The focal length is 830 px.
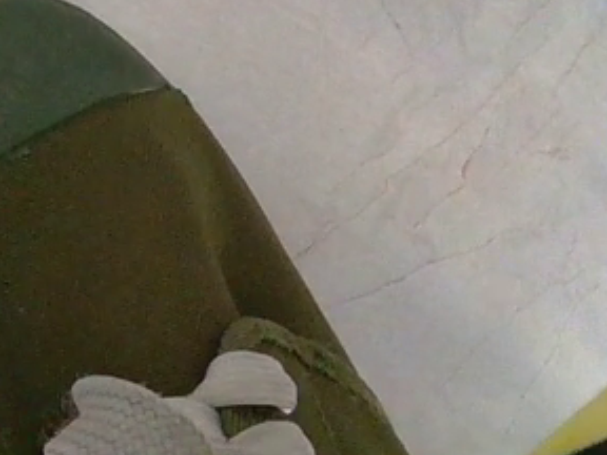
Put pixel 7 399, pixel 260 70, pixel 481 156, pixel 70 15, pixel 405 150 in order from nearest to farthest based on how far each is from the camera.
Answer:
pixel 7 399, pixel 70 15, pixel 260 70, pixel 405 150, pixel 481 156

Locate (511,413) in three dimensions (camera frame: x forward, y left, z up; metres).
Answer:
(0.270, -0.065, -0.059)

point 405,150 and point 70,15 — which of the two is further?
point 405,150

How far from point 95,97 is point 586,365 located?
20.1 cm

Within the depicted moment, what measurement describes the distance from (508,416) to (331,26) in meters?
0.14

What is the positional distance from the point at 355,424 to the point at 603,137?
0.21 metres

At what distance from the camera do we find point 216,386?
14.7 centimetres

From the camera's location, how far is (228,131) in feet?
0.79

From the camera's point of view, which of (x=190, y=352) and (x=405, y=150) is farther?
(x=405, y=150)

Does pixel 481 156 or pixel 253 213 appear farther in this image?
pixel 481 156

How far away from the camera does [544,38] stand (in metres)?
0.34

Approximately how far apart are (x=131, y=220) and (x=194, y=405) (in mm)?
44

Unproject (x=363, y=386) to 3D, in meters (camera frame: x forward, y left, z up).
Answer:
(0.187, -0.013, -0.036)

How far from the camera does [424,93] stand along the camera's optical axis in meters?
0.29

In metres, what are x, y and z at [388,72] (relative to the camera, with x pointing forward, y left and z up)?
(0.285, -0.028, 0.052)

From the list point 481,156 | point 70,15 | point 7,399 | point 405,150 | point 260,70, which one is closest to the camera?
point 7,399

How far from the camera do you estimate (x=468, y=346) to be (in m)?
0.27

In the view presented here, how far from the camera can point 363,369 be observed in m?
0.24

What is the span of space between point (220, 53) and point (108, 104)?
7.8 cm

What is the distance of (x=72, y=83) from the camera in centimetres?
17.3

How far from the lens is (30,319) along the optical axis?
0.510ft

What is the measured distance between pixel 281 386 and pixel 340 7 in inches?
6.44

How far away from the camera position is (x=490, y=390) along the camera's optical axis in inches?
10.57
